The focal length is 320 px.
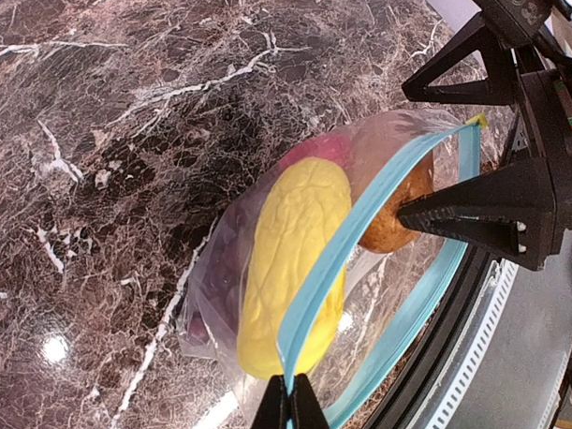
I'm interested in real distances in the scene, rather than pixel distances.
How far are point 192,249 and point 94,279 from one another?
8.1cm

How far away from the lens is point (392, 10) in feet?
1.357

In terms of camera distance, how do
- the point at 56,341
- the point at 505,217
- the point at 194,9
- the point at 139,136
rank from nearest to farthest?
the point at 505,217 < the point at 56,341 < the point at 139,136 < the point at 194,9

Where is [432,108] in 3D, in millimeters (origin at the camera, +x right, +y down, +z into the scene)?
(199, -145, 392)

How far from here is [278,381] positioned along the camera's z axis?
0.083 metres

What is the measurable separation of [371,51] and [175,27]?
0.788ft

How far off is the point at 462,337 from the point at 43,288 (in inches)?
17.15

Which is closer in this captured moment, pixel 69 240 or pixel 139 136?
pixel 69 240

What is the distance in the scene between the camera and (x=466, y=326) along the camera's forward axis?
34.2 centimetres

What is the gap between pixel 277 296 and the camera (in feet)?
0.451

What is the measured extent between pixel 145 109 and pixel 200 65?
0.229 feet

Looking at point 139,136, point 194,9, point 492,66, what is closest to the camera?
point 492,66

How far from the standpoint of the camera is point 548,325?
440 millimetres

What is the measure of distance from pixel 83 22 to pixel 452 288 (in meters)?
0.497

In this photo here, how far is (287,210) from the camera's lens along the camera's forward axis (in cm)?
15.6

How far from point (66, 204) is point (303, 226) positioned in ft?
0.614

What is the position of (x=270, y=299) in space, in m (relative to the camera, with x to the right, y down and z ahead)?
(-0.007, 0.037, 0.138)

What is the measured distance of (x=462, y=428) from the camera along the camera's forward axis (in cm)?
31.5

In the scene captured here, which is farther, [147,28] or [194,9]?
[194,9]

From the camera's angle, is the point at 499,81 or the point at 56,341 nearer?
the point at 499,81

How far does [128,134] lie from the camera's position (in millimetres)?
237

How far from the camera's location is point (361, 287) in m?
0.294

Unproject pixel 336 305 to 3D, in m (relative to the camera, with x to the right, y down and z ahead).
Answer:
(0.023, 0.041, 0.140)
